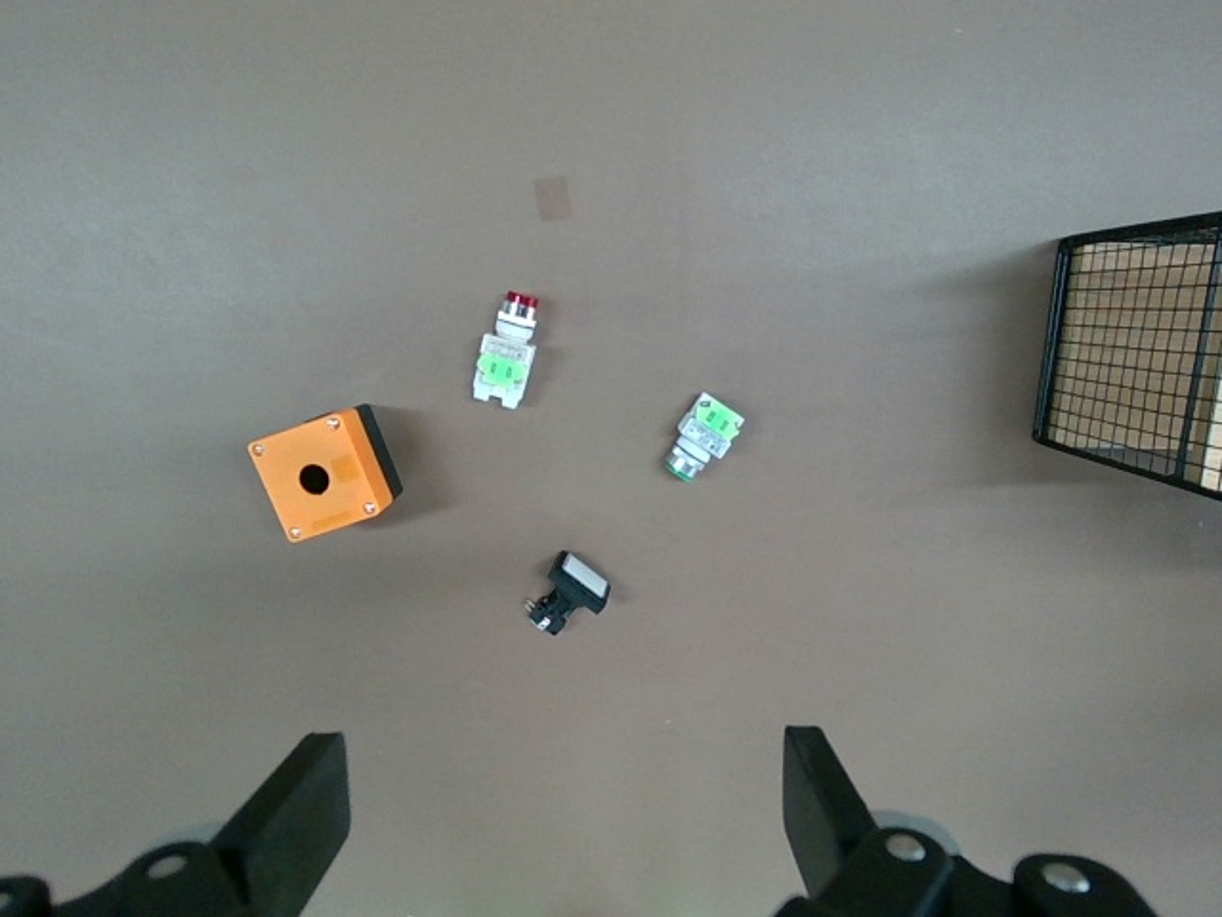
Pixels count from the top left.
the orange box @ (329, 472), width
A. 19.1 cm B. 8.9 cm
B
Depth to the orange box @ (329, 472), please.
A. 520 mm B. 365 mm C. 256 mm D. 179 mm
A
